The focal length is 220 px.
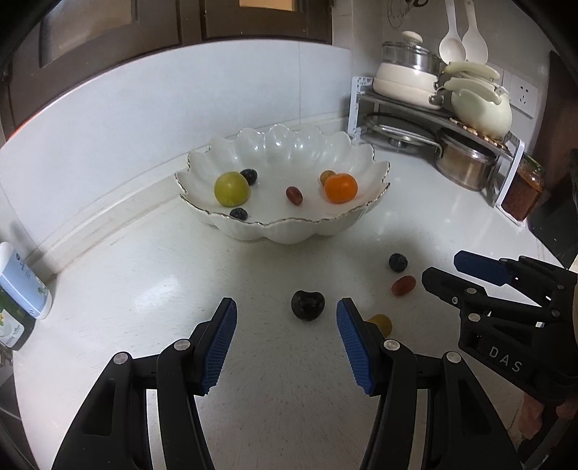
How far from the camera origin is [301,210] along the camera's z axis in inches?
11.50

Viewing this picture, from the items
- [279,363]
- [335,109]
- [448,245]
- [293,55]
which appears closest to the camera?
[279,363]

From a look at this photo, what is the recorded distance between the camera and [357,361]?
0.254 ft

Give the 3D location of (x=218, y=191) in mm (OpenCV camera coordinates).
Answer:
(-91, -70, 279)

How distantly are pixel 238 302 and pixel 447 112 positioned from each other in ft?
1.85

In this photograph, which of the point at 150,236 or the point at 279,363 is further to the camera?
the point at 150,236

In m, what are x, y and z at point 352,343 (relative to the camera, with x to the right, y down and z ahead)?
(0.029, 0.043, 0.088)

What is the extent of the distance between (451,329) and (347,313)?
0.17m

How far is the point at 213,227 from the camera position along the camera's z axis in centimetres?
28.6

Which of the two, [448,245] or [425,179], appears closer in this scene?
[448,245]

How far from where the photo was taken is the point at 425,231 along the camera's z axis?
273 mm

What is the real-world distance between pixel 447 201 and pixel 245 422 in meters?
0.44

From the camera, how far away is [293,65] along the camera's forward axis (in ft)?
1.12

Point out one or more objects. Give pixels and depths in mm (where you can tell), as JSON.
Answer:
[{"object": "blueberry", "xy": [398, 261], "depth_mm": 223}, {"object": "red grape tomato", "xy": [403, 285], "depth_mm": 202}, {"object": "red jar", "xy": [522, 193]}, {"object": "small yellow fruit", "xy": [381, 322]}, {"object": "green fruit", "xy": [231, 188], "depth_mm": 278}, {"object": "dark plum", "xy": [307, 304], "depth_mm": 184}]

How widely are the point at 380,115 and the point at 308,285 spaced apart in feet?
1.88

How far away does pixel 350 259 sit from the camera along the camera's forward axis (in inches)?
9.59

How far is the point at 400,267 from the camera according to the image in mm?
223

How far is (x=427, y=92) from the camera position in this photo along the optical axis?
1.018ft
